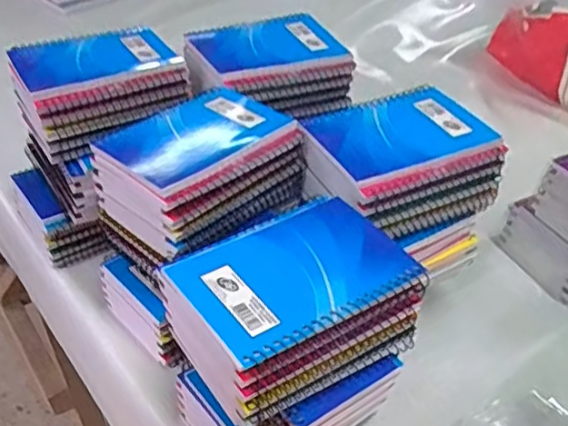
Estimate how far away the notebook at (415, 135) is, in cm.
46.1
